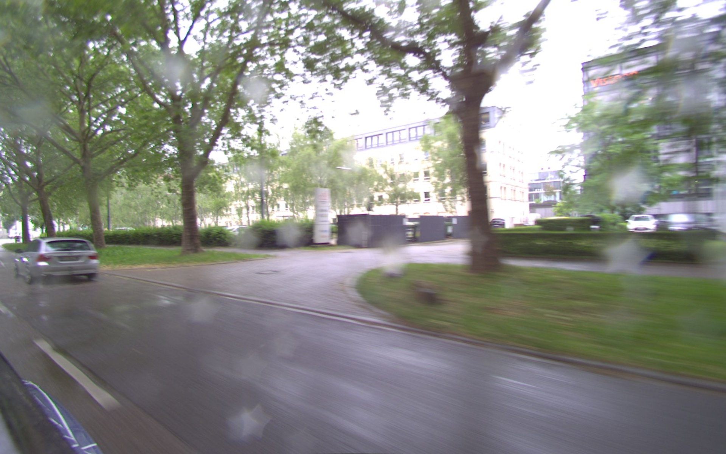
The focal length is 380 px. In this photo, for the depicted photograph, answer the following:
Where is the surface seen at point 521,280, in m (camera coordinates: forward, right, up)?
(7.82, 3.40, -1.11)

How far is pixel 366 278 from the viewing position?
899cm

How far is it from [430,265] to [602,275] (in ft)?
12.4

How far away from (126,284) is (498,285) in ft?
31.2

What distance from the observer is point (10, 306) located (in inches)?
294

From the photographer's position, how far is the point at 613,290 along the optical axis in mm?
6644

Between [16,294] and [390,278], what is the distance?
965 centimetres

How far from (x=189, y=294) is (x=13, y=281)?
24.2 feet

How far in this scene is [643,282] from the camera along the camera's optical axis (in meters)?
7.03

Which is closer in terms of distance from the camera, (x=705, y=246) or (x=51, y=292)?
(x=51, y=292)

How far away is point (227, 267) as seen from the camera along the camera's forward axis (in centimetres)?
1386

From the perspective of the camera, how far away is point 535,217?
6671cm

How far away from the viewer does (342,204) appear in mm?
39374

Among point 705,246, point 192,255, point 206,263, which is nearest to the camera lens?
point 705,246

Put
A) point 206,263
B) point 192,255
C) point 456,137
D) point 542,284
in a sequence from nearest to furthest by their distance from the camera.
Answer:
1. point 542,284
2. point 456,137
3. point 206,263
4. point 192,255

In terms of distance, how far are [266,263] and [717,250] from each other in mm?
13837

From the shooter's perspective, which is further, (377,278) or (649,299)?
(377,278)

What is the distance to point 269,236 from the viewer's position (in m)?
22.6

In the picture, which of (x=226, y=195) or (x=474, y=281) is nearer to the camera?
(x=474, y=281)

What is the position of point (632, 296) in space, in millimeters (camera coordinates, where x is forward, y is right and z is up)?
(6285, 4575, -1137)

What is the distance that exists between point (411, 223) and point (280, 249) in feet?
36.4

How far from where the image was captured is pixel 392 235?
22.9 m

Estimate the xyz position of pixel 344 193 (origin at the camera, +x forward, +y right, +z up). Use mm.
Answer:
(38797, -1308, 3248)
